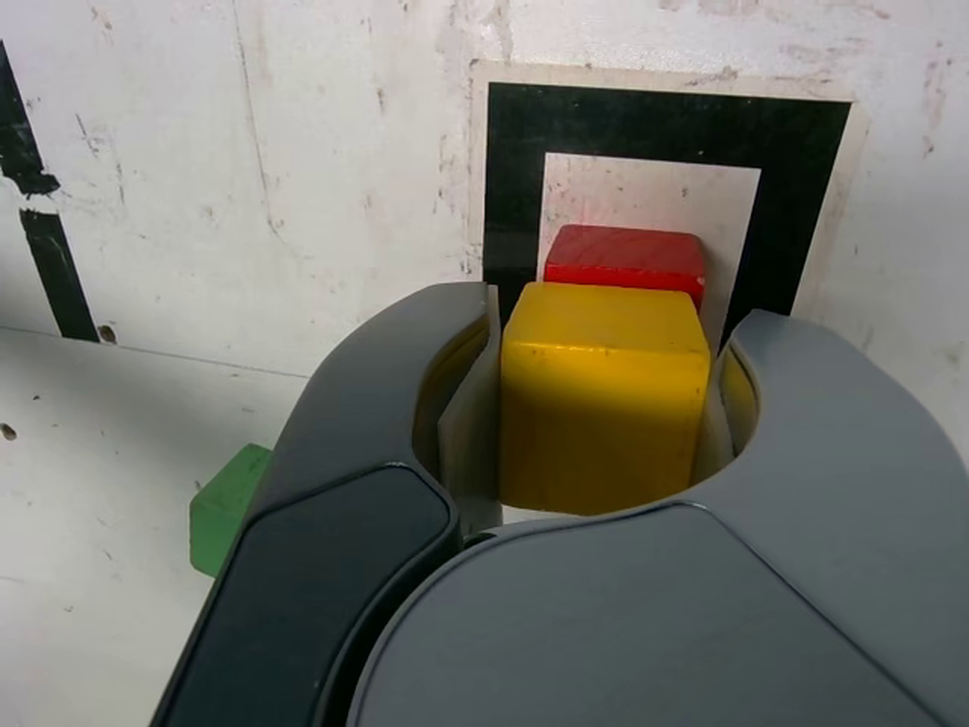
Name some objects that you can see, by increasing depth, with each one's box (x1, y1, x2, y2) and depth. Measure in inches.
red cube: [544, 224, 704, 310], 6.1 in
green block: [189, 444, 271, 577], 9.2 in

